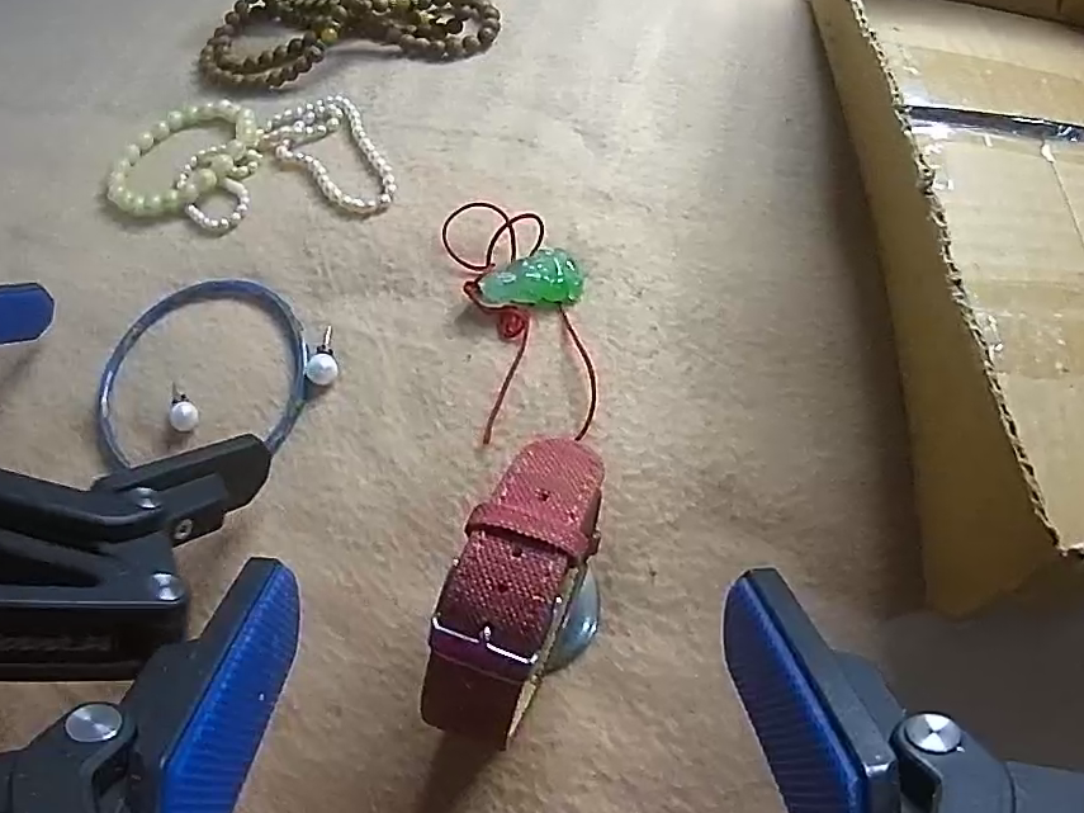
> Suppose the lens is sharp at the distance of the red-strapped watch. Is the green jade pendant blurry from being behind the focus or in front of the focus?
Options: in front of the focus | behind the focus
behind the focus
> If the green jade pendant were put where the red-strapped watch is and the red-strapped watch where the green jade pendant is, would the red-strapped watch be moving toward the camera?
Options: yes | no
no
